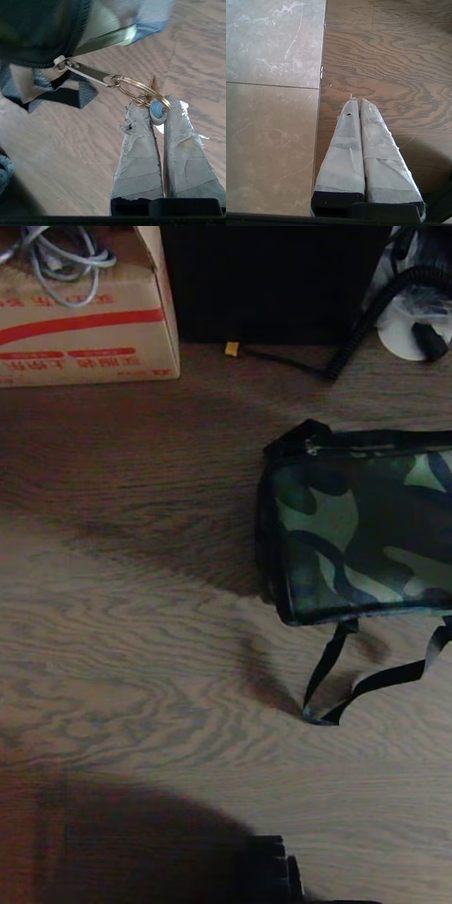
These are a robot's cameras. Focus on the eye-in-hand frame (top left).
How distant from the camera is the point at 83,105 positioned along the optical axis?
0.318m

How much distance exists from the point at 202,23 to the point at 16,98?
0.339m

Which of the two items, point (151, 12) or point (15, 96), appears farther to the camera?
point (15, 96)

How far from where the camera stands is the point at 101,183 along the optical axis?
0.371 metres

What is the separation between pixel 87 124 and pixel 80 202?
0.192 m

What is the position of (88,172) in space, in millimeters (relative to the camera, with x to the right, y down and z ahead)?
(-43, 109, 379)

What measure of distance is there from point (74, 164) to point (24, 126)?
13.6cm

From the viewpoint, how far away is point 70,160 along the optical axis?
0.396 meters

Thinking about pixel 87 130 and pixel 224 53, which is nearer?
pixel 224 53

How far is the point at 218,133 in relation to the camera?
22.7 centimetres

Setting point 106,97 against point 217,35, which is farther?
point 106,97

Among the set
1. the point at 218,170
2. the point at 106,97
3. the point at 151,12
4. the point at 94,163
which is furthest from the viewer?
the point at 94,163

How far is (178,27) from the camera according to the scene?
21.3 cm

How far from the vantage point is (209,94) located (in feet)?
0.716

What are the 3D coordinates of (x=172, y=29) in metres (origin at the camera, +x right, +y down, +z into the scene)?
(0.066, -0.092, 0.217)

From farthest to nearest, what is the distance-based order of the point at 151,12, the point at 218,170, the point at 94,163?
the point at 94,163 > the point at 218,170 > the point at 151,12

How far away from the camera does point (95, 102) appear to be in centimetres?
31.3

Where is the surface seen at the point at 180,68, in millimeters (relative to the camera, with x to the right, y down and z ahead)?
(79, -51, 227)

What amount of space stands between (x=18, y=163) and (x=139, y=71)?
0.394 metres

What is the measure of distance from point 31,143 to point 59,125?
11.2cm

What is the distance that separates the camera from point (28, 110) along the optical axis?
39.6 cm

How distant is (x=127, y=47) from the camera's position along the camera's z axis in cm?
25.5

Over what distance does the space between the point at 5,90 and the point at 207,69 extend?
0.355 meters
